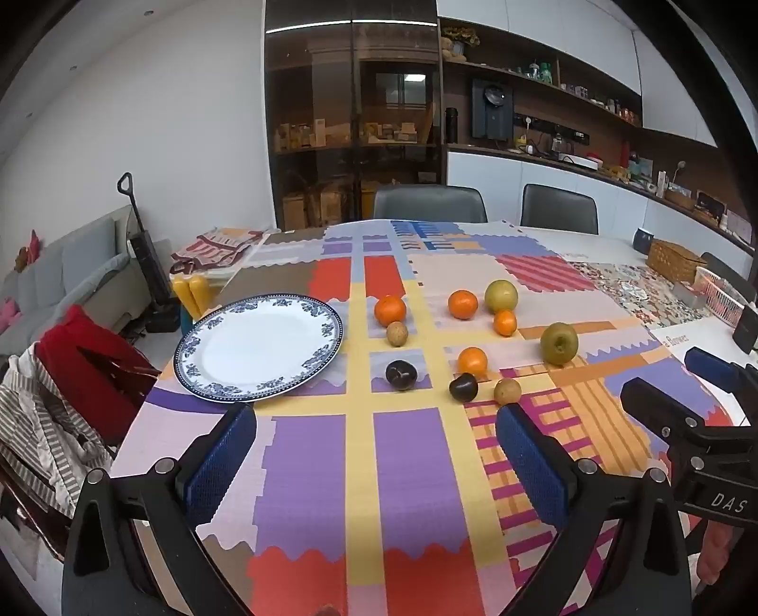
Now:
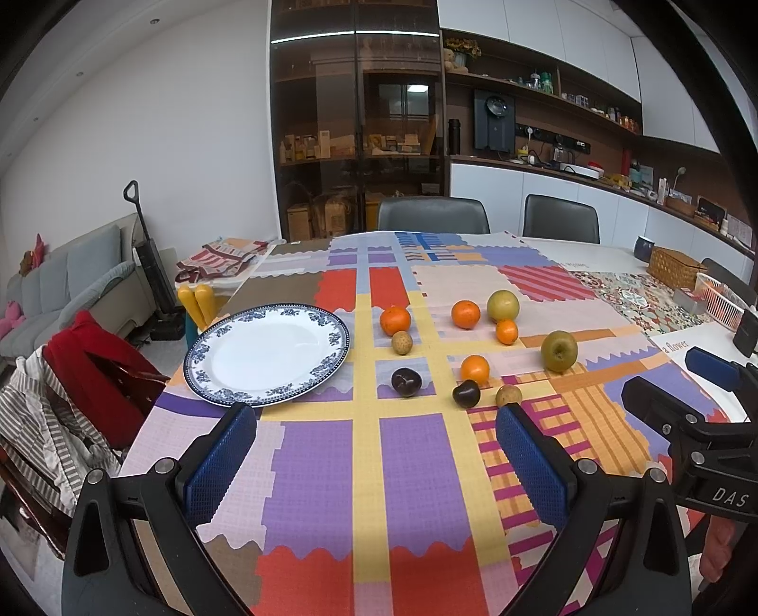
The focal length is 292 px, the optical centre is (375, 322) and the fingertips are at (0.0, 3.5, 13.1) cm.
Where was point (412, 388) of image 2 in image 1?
[408, 381]
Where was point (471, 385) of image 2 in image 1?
[468, 378]
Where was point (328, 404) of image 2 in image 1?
[320, 398]
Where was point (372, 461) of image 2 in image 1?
[365, 458]
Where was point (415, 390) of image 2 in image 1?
[410, 383]
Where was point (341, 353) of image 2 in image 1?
[334, 345]
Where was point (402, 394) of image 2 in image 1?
[397, 387]
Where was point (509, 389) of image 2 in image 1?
[507, 383]
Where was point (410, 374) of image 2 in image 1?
[405, 366]
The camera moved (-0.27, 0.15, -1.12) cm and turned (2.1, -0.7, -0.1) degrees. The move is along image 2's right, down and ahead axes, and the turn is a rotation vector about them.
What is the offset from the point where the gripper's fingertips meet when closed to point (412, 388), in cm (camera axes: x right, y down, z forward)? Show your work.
Match in image 1: (408, 381)
Lens distortion: small
With the camera's turn undone = (408, 381) rotated by (-2.1, 0.7, 0.1) degrees = (412, 392)
Parallax in y = 392 - 388 = 4 px, too small to triangulate
Estimated depth ≈ 28.3 cm
Right of the camera ≈ 3.7 cm
Down from the camera ≈ 6.5 cm
From the fingertips = (right, down, depth) - fingertips = (3.7, 6.5, 28.3) - (0.0, 3.5, 13.1) = (3.7, 3.0, 15.2) cm
Is that point where the fingertips would close? no
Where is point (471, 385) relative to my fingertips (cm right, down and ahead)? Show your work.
Match in image 1: (468, 378)
Lens distortion: small
With the camera's turn undone = (468, 378) rotated by (-2.1, 0.7, 0.1) degrees = (473, 390)
Parallax in y = 390 - 385 = 5 px, too small to triangulate
Estimated depth ≈ 26.8 cm
Right of the camera ≈ 9.3 cm
Down from the camera ≈ 6.1 cm
From the fingertips = (right, down, depth) - fingertips = (9.3, 6.1, 26.8) - (0.0, 3.5, 13.1) = (9.3, 2.6, 13.7) cm
Is that point where the fingertips would close? no
